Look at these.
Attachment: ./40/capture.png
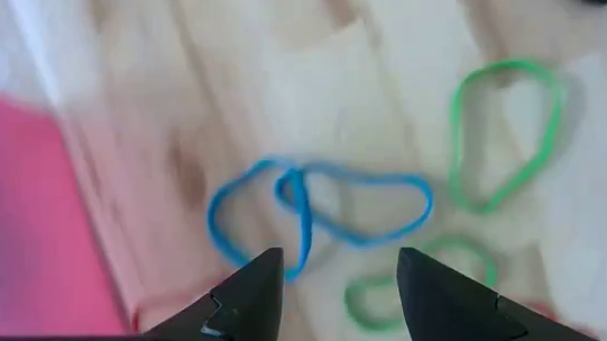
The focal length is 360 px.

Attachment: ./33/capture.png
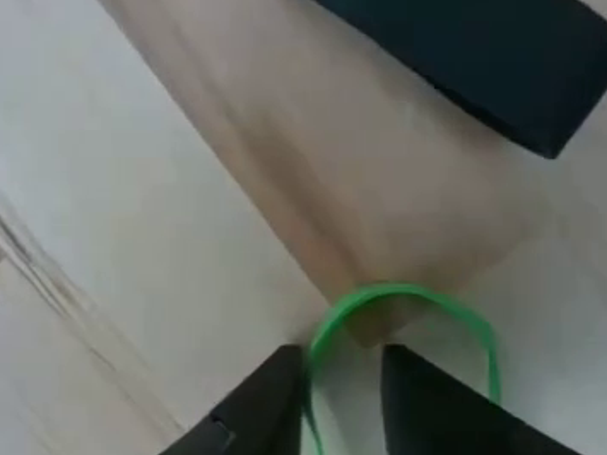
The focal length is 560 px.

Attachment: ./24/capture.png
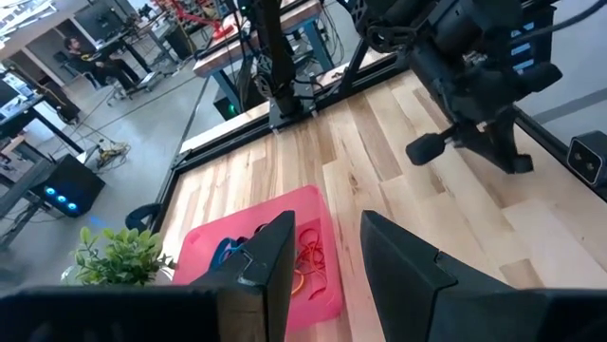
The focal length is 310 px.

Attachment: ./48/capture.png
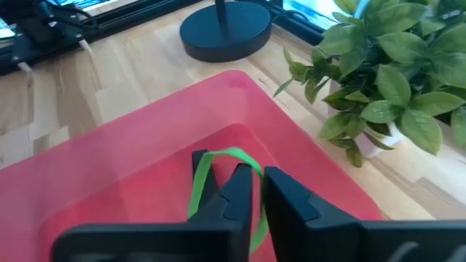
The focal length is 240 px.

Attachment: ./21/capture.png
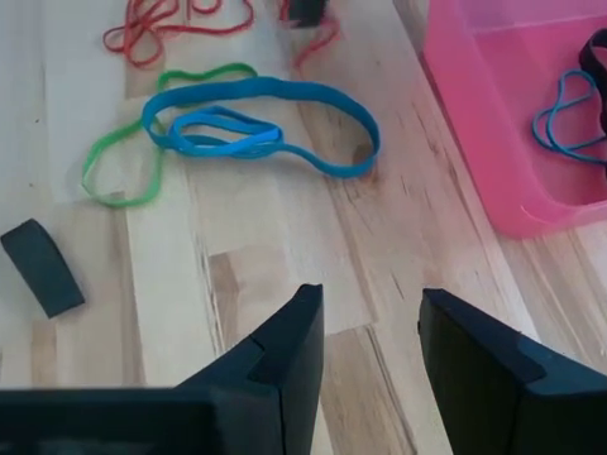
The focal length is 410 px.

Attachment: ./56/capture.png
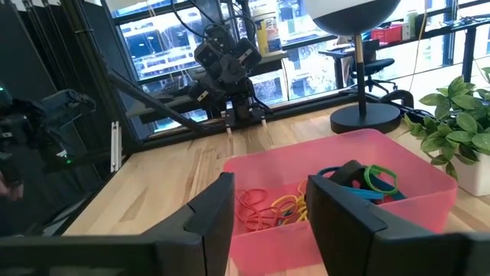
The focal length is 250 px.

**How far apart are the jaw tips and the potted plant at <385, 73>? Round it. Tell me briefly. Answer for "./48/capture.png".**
About 10 cm.

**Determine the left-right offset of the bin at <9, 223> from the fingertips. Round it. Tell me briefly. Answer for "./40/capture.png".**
Roughly 15 cm to the left for the bin at <9, 223>.

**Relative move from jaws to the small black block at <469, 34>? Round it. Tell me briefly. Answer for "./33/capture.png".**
It's 1 cm to the right, 6 cm up and 1 cm back.

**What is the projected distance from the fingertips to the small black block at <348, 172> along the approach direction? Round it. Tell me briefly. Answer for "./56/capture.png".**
I'd say 22 cm.

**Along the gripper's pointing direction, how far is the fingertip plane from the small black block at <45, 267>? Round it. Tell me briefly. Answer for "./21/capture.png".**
Something like 10 cm.

